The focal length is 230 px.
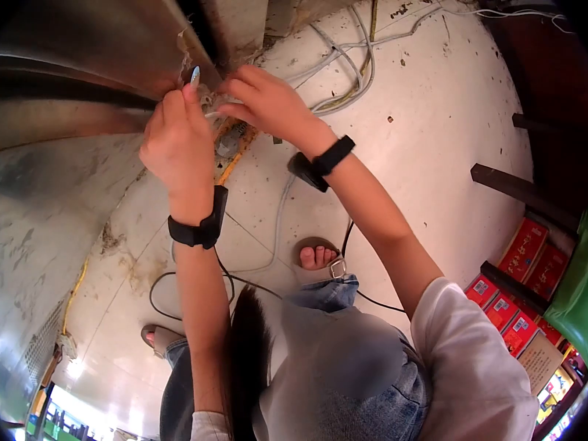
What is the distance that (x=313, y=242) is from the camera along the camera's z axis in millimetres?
446

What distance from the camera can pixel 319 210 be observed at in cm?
44.5

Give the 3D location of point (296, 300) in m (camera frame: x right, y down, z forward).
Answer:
(0.006, 0.138, 0.372)

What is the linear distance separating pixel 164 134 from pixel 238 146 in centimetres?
19.7

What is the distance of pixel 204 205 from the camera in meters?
0.222

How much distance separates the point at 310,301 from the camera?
0.376 metres

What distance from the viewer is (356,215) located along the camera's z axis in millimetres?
301

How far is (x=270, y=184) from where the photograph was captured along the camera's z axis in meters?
0.410

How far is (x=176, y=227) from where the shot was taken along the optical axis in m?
0.221

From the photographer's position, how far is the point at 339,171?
0.908 feet

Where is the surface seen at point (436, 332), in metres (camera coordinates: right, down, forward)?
(0.140, 0.107, 0.168)

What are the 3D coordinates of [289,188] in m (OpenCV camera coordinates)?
(-0.009, -0.059, 0.418)

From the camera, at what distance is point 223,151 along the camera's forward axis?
320mm
